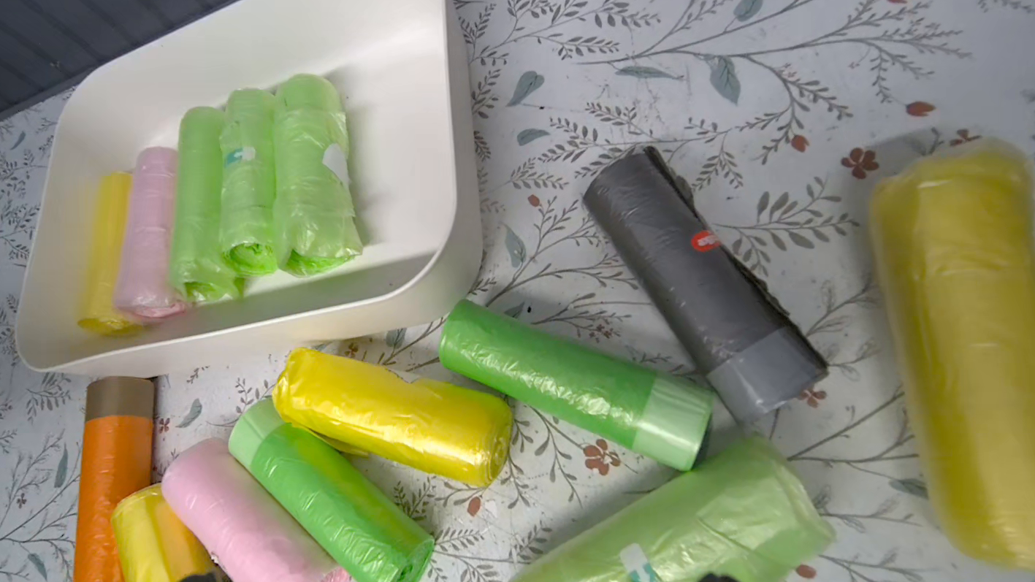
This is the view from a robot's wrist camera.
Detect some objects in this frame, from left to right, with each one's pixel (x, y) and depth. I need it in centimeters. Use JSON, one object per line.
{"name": "yellow bag roll", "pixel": [98, 315], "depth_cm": 39.3}
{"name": "pink bag roll", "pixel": [143, 291], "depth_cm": 37.5}
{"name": "light green bag roll", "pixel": [199, 270], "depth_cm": 36.6}
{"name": "light green bag roll", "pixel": [247, 236], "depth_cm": 35.2}
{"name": "light green bag roll", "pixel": [315, 211], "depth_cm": 33.5}
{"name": "yellow bag roll", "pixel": [459, 434], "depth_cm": 26.8}
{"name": "dark green bag roll", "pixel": [665, 418], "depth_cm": 24.1}
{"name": "black bag roll", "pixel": [746, 346], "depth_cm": 23.7}

